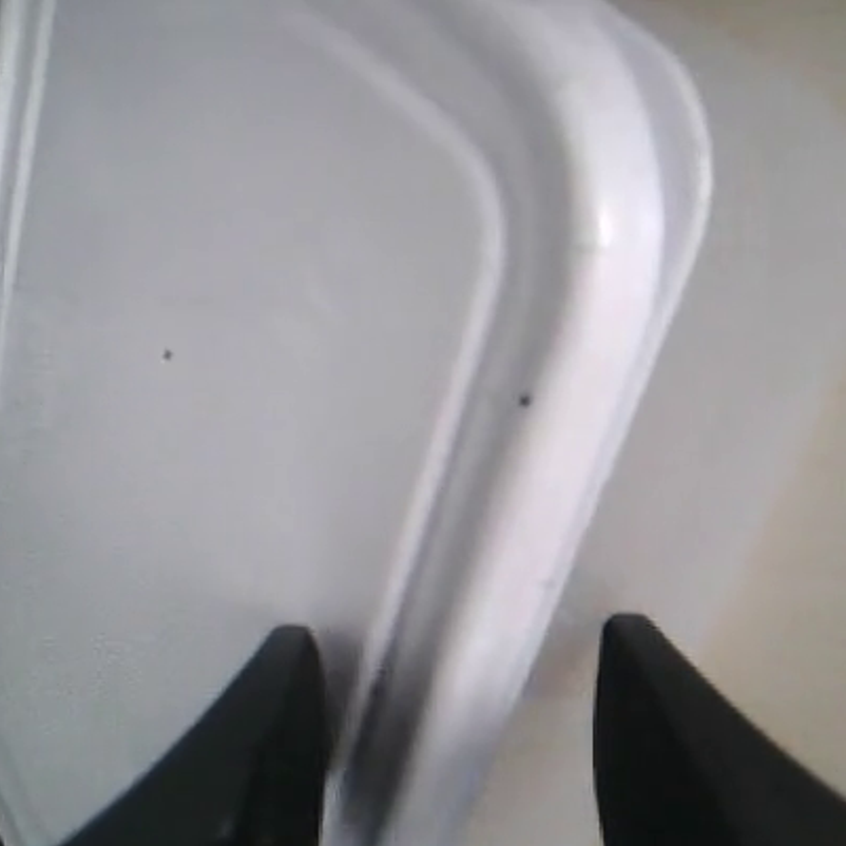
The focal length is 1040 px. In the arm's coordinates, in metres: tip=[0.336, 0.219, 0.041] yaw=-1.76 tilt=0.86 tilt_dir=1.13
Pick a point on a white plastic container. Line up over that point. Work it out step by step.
White plastic container: pixel (338, 233)
Going straight down, the gripper lands at: (453, 694)
Offset right in the image ≈ -0.013 m
Offset up in the image ≈ 0.052 m
Image right, in the arm's axes = (cos(yaw), sin(yaw)) = (cos(-1.76), sin(-1.76)) = (-0.188, -0.982)
Image up, in the arm's axes = (-sin(yaw), cos(yaw)) = (0.982, -0.188)
Move = offset right * image right + offset up * image up = -0.013 * (-0.188, -0.982) + 0.052 * (0.982, -0.188) = (0.054, 0.003) m
New position = tip + move = (0.336, 0.219) + (0.054, 0.003) = (0.390, 0.222) m
Distance to move = sqrt(0.054^2 + 0.003^2) = 0.054 m
Already lined up (within 0.02 m)? 0.054 >= 0.02, so no
